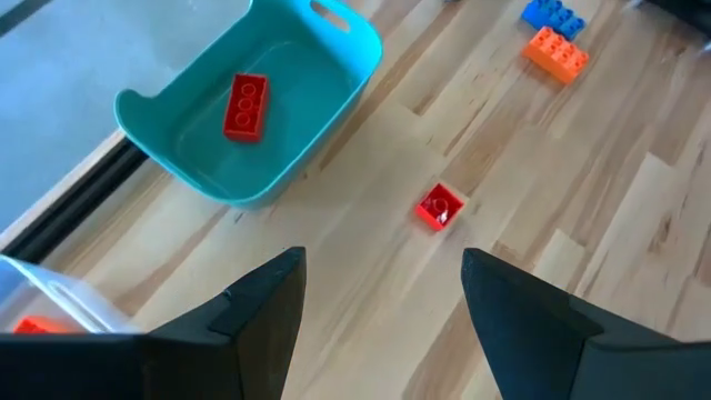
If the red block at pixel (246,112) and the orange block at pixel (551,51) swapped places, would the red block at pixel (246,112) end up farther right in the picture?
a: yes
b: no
a
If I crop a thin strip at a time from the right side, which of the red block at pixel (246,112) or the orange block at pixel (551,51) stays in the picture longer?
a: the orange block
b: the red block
b
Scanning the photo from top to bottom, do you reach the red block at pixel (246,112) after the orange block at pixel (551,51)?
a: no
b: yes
b
